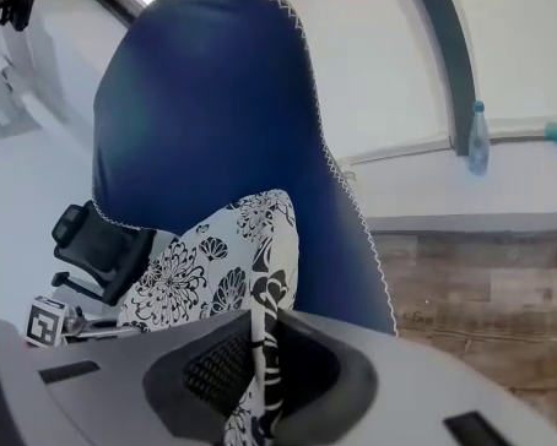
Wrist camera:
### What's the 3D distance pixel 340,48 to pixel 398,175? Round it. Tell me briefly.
Measured in 3D, the distance from pixel 340,48 to pixel 398,175 is 48 centimeters.

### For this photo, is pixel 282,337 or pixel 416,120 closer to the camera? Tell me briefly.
Looking at pixel 282,337 and pixel 416,120, what sits nearer the lens is pixel 282,337.

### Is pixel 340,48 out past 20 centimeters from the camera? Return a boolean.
true

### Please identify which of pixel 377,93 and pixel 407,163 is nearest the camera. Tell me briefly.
Between pixel 377,93 and pixel 407,163, the lens is nearest to pixel 377,93.

